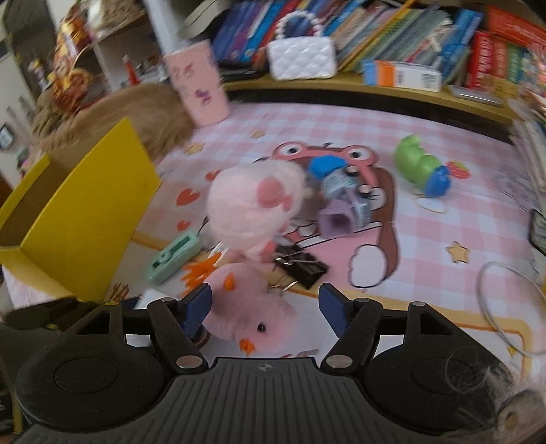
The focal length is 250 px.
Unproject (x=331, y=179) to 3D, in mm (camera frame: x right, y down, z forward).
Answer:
(66, -45, 236)

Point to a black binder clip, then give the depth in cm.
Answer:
(300, 266), 20.7 cm

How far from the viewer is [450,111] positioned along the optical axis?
346 mm

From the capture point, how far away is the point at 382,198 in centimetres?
25.8

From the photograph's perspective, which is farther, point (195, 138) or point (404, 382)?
point (195, 138)

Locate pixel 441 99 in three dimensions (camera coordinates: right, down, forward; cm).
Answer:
(31.3, -22.4, 32.5)

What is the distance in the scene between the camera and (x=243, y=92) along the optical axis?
0.520m

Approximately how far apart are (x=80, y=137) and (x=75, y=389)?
56.4cm

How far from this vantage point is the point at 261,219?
0.201 m

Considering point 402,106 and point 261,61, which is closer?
point 402,106

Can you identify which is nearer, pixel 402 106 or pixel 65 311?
pixel 65 311

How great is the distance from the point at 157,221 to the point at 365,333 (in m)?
0.294

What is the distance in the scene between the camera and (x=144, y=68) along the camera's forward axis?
72.4 cm

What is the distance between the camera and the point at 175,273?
0.248 m

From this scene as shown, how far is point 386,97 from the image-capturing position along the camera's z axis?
0.395 meters

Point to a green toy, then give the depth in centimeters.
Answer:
(420,167), 23.0 centimeters

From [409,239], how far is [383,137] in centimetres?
18.8

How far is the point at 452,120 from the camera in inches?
13.97

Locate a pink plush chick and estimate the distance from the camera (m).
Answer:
[246, 304], 0.123 m

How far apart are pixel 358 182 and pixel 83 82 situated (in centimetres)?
99.9
